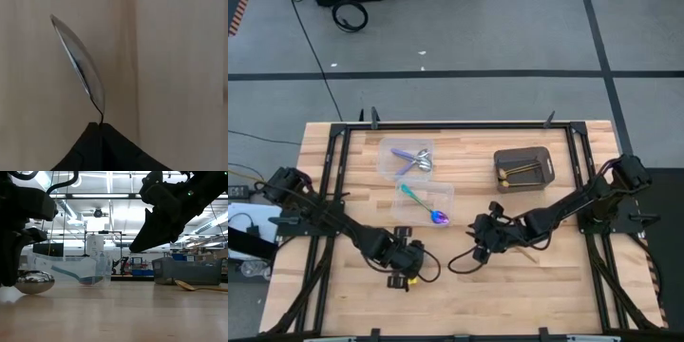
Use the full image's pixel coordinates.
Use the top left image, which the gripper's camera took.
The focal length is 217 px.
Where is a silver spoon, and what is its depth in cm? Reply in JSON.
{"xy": [80, 63], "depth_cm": 11.0}
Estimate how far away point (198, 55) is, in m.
0.114
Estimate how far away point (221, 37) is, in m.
0.113
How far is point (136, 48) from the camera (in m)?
0.115
